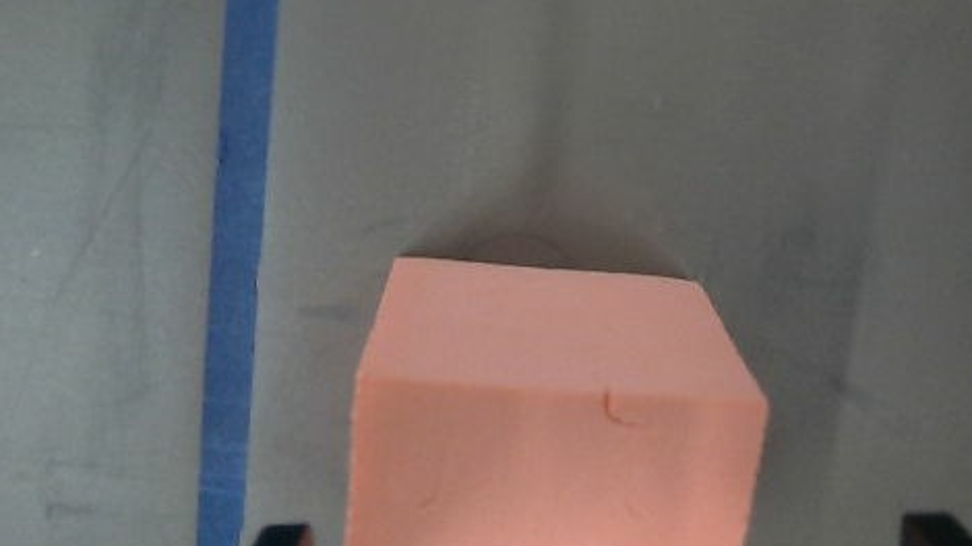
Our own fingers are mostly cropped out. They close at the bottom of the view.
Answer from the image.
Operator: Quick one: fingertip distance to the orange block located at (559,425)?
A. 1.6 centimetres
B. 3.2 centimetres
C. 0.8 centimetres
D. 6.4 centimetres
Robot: B
